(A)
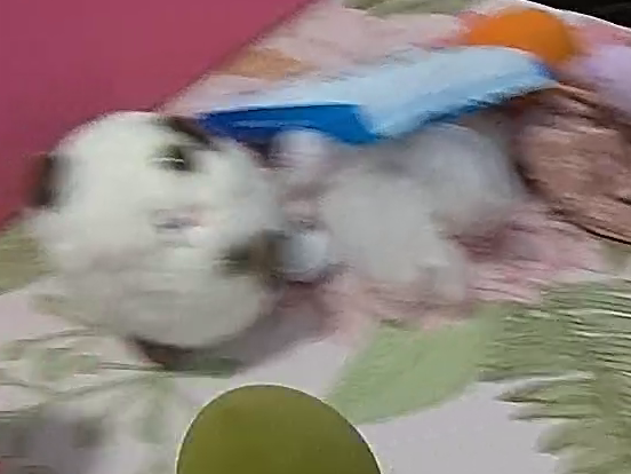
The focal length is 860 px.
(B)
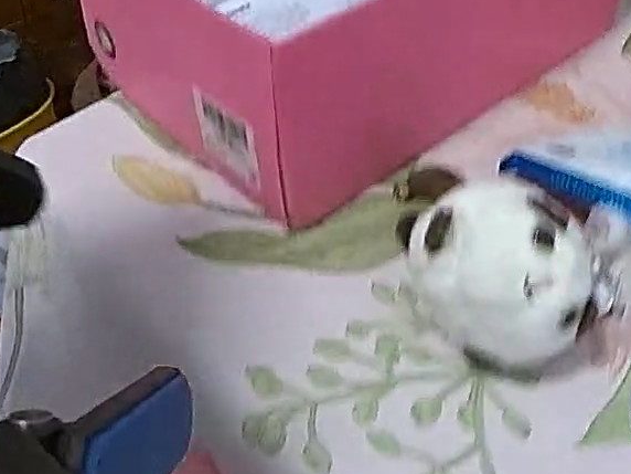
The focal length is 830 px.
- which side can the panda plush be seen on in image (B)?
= right
